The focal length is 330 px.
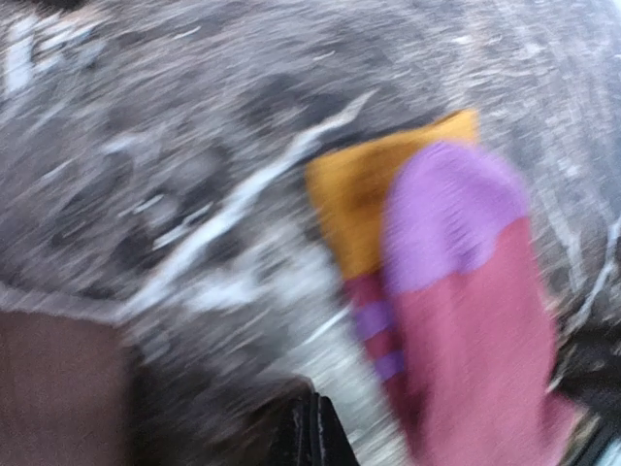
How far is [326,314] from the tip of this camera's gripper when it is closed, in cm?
3.0

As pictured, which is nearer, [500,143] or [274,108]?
[274,108]

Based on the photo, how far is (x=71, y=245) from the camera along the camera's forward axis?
8.4cm

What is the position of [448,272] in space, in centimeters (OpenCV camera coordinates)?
(4.4, 1.2, 9.5)

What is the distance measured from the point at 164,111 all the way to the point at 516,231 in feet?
0.426

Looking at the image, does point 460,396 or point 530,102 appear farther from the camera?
point 530,102

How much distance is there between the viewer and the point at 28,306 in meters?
0.078

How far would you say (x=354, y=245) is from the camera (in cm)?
9.6

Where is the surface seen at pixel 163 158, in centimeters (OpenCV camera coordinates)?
(-4.2, -2.3, 9.4)

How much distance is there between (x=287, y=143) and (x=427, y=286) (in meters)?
0.061

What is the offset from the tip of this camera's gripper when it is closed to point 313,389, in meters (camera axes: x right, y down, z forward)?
(0.001, -0.003, 0.007)

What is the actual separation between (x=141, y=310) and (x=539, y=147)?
19.0 centimetres

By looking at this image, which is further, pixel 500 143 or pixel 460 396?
pixel 500 143

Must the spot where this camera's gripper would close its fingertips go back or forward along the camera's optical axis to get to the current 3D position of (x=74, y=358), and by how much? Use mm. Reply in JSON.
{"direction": "back", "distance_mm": 23}

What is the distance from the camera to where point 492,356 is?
0.100m

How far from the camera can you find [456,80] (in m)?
0.127

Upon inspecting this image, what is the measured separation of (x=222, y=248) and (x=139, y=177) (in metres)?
0.034

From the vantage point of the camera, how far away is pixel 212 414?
0.292ft

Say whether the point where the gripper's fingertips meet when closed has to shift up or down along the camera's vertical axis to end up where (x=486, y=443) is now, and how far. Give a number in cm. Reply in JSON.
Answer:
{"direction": "down", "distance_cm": 2.7}

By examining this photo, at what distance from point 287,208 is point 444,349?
0.066 meters

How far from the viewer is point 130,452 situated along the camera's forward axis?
7.8 centimetres

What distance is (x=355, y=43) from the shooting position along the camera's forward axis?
0.379ft

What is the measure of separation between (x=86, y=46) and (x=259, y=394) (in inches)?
5.24

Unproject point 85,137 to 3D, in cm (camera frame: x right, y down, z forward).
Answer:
(-6.9, -3.1, 8.7)

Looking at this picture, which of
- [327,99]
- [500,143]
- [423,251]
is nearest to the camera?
[423,251]

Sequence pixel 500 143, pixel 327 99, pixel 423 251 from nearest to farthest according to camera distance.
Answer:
1. pixel 423 251
2. pixel 327 99
3. pixel 500 143

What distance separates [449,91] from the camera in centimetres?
12.5
